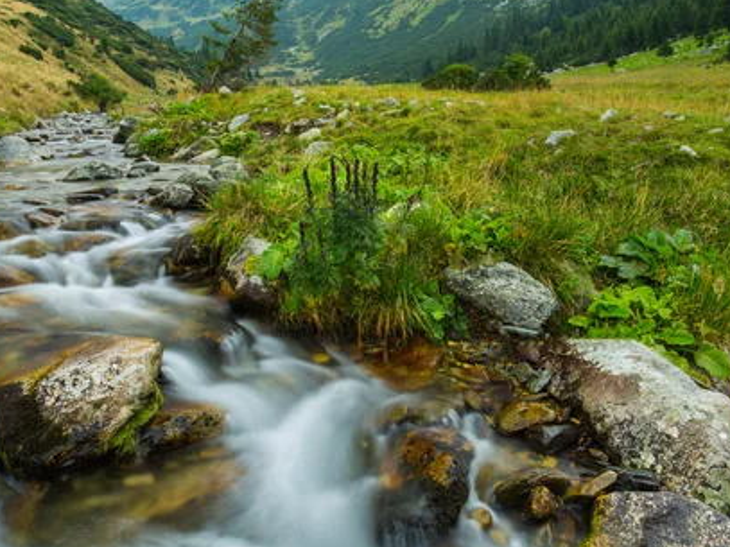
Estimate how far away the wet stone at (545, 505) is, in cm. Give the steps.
Opposite edges: (524, 503), (562, 503)
Actual size ≈ 23.8 cm
Size in the image = 562 - 524 = 38 px
Focal length ≈ 510 px
Depth = focal length · actual size / size in the image = 510 · 23.8 / 38 = 319.4 cm
